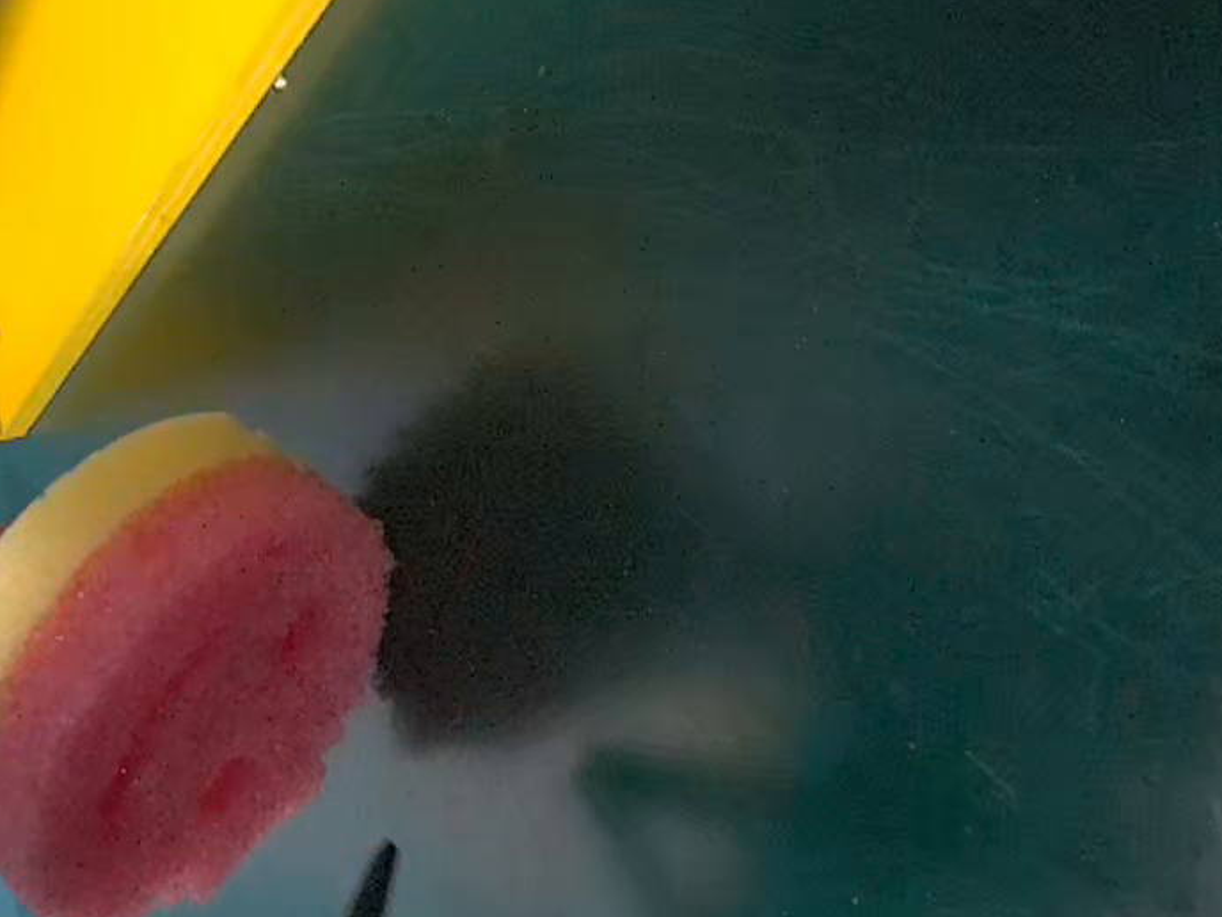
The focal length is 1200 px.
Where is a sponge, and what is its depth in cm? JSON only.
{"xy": [160, 631], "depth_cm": 21.9}
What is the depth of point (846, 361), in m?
0.171
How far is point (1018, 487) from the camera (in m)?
0.152
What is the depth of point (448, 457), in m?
0.261
